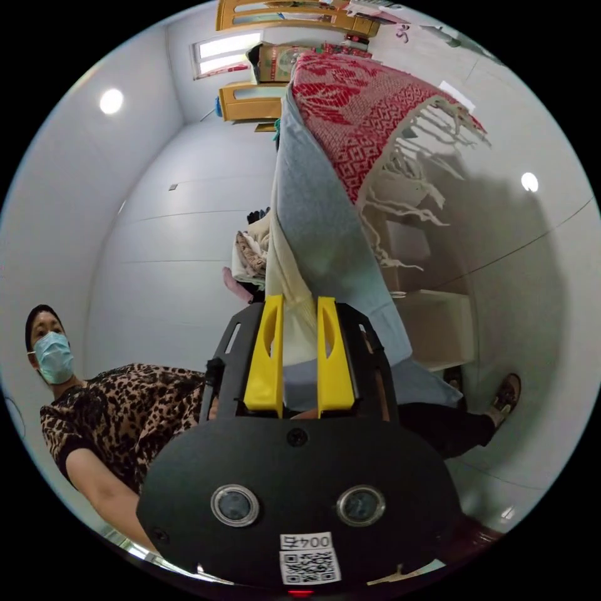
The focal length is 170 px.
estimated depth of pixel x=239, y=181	161.4 cm.
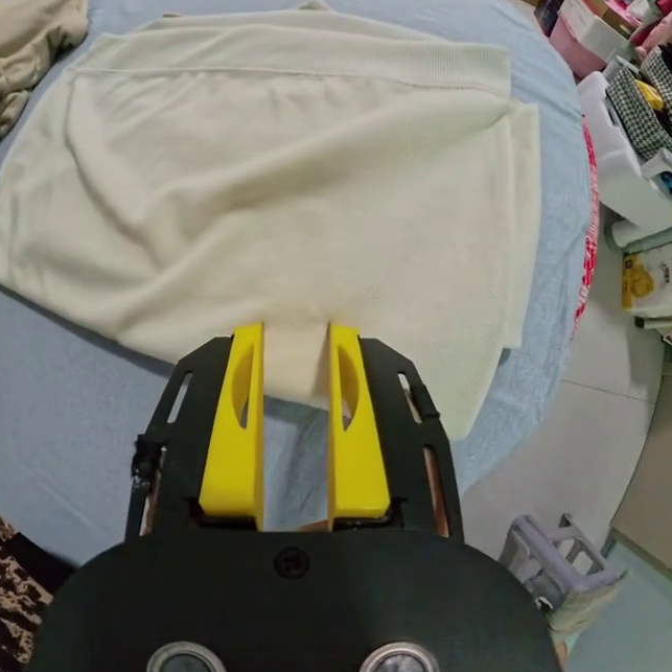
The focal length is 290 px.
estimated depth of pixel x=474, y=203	20.5 cm.
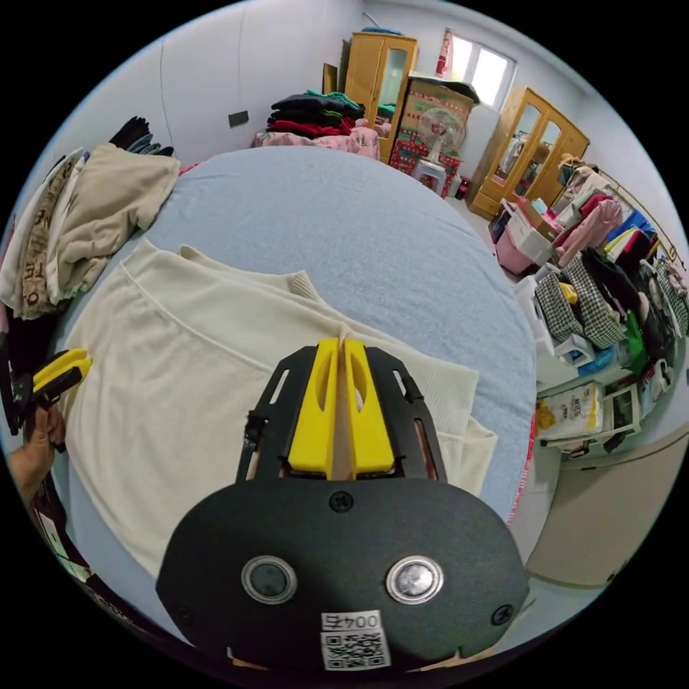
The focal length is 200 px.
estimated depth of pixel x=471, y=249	27.9 cm.
